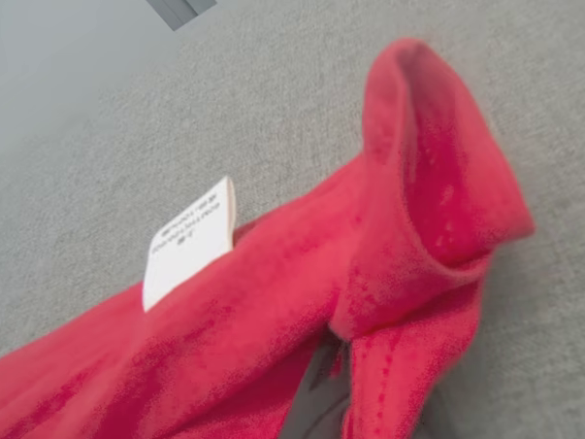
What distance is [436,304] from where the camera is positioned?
8.2cm

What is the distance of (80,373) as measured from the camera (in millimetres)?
124

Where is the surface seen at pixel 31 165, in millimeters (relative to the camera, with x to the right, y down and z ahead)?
(-170, -35, 340)

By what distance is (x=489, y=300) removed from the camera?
0.10 meters

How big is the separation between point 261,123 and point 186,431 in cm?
11.5

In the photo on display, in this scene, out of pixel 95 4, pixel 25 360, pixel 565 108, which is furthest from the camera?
pixel 95 4

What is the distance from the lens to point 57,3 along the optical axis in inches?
26.10

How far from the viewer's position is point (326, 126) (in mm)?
160

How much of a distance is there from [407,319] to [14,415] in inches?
4.13

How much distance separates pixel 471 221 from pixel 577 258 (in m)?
0.03

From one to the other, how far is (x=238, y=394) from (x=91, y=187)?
172 millimetres

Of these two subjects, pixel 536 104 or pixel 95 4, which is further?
pixel 95 4

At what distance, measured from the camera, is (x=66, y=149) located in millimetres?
314

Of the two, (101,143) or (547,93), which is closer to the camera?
(547,93)

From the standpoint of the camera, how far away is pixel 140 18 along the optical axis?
2.211 feet

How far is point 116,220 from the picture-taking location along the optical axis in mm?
205

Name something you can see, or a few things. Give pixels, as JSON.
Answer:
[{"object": "cloth", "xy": [178, 390]}, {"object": "label", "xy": [188, 243]}]

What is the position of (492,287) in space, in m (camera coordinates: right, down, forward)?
(0.041, 0.014, 0.096)
